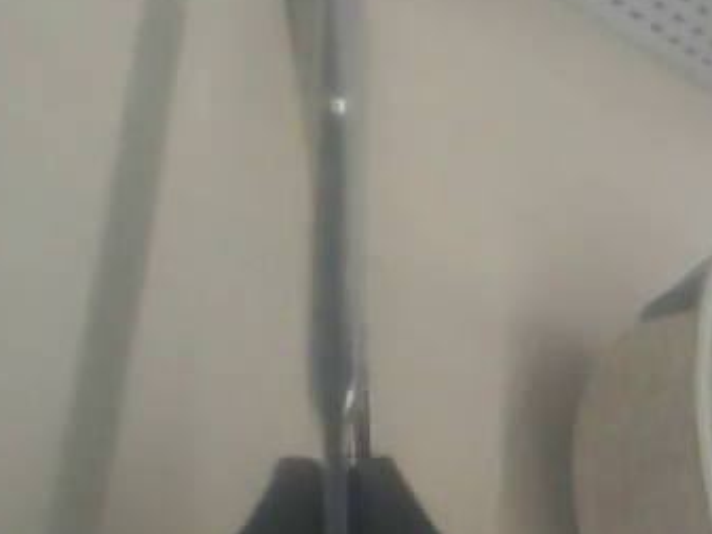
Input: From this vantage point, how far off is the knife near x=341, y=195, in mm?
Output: Roughly 232 millimetres
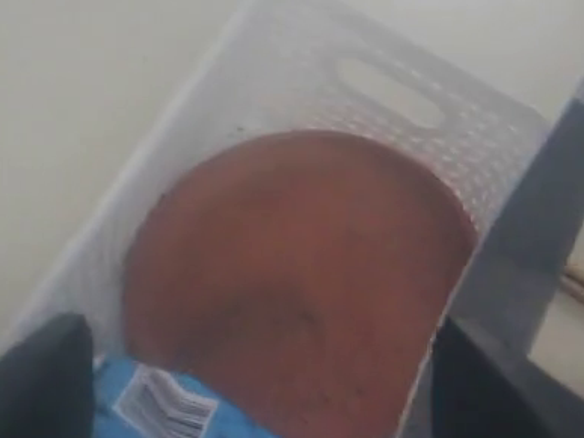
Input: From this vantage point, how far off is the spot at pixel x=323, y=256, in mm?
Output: Roughly 331 millimetres
